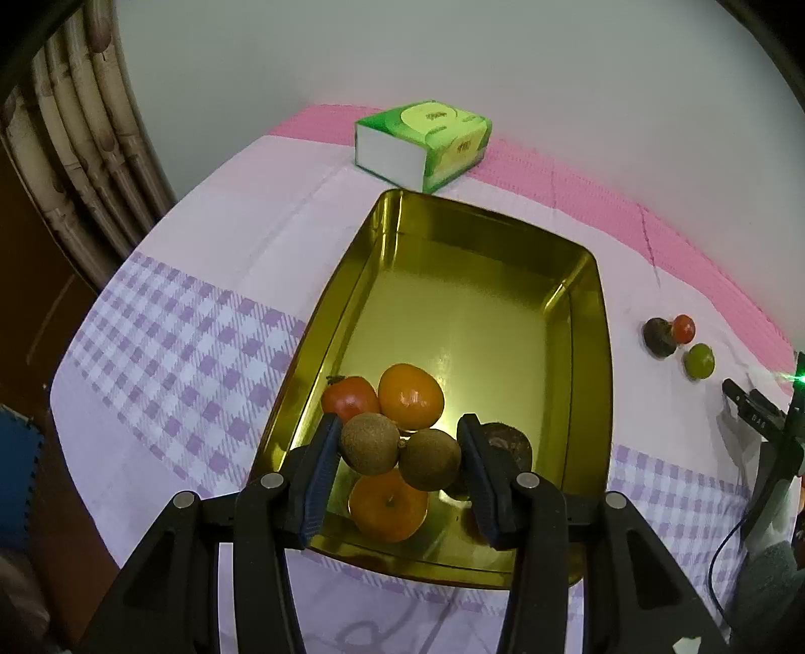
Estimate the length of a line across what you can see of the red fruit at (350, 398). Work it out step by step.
True span ≈ 3.1 cm
Endpoints: (322, 408), (374, 391)
Span in the image = √((374 − 322)² + (408 − 391)²) = 55 px
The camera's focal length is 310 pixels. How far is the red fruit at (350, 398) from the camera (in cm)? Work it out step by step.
Depth = focal length × true span / span in the image = 310 × 3.1 / 55 = 17.5 cm
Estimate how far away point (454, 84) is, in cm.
33.5
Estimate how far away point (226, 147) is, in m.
0.561
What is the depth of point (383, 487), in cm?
14.0
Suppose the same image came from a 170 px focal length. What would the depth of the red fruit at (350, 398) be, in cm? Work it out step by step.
Depth = focal length × true span / span in the image = 170 × 3.1 / 55 = 9.6 cm
